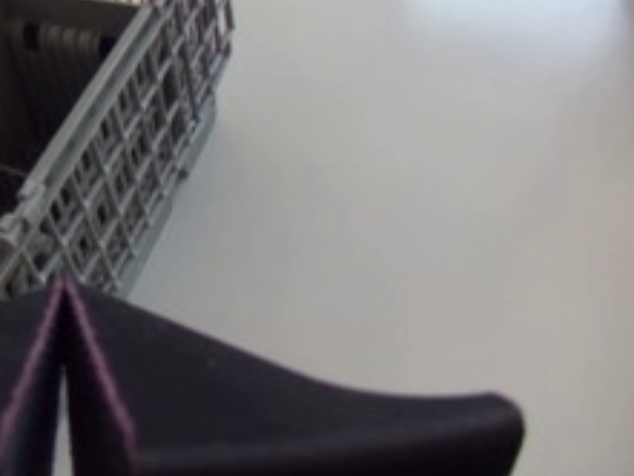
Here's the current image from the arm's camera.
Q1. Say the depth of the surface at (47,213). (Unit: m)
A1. The camera is 0.158 m from the surface at (47,213).

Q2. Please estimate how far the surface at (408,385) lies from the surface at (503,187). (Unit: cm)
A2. Looks like 11.6 cm.

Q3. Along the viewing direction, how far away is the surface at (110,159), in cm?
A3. Close to 19.2 cm.

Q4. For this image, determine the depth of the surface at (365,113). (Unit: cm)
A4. Maybe 34.7 cm.

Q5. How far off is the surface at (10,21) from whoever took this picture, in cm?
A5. Around 22.1 cm.

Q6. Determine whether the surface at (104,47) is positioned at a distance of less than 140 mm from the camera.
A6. No.

